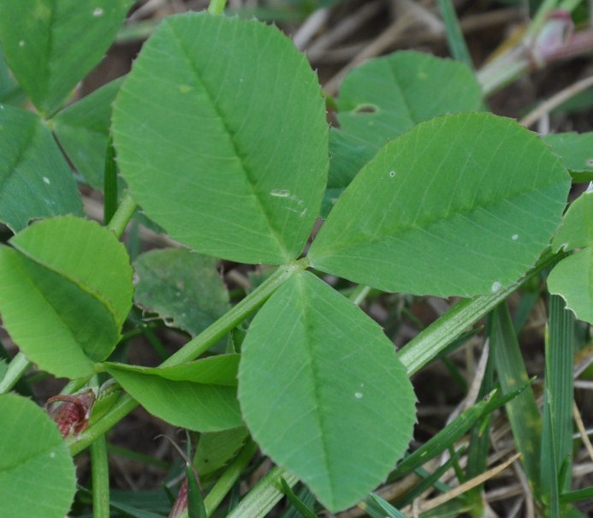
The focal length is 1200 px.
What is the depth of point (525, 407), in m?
0.113
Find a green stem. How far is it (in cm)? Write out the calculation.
Location: (193, 349)
Edges: (70, 450), (305, 259)
Apparent span = √((305 − 70)² + (450 − 259)²) = 303 px
Physical span ≈ 2.5 cm
Distance from the camera = focal length × physical span / apparent span = 1200 × 2.5 / 303 = 9.9 cm
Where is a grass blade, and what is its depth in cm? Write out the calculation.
Location: (558, 401)
Edges: (554, 509), (560, 297)
Apparent span = √((560 − 554)² + (509 − 297)²) = 212 px
Physical span ≈ 1.9 cm
Distance from the camera = focal length × physical span / apparent span = 1200 × 1.9 / 212 = 10.8 cm
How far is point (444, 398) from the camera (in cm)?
12.9
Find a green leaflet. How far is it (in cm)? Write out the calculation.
Location: (447, 211)
Edges: (311, 257), (562, 169)
Apparent span = √((562 − 311)² + (257 − 169)²) = 266 px
Physical span ≈ 2.1 cm
Distance from the camera = focal length × physical span / apparent span = 1200 × 2.1 / 266 = 9.5 cm
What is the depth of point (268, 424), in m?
0.087
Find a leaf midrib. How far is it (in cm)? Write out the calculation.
Location: (234, 145)
Edges: (170, 24), (288, 259)
Apparent span = √((288 − 170)² + (259 − 24)²) = 263 px
Physical span ≈ 2.1 cm
Distance from the camera = focal length × physical span / apparent span = 1200 × 2.1 / 263 = 9.6 cm
